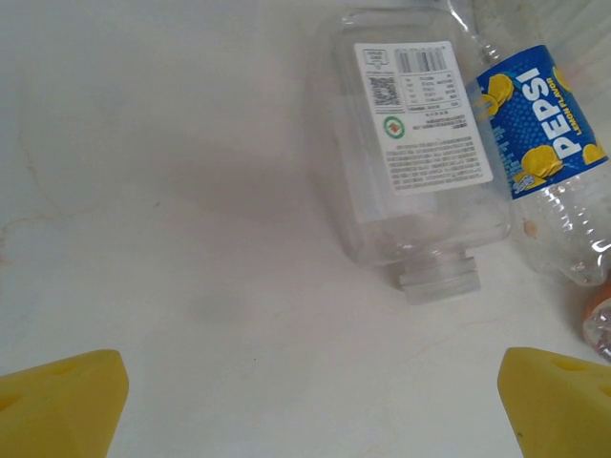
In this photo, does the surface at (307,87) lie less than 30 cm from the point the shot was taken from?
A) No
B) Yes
B) Yes
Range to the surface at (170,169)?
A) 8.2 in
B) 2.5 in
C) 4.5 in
A) 8.2 in
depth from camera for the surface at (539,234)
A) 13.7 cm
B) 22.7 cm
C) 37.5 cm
B) 22.7 cm
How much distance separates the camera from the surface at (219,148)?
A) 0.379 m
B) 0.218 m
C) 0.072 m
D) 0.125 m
B) 0.218 m
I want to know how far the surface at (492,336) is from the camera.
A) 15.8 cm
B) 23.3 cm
B) 23.3 cm
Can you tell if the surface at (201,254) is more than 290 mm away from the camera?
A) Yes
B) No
B) No
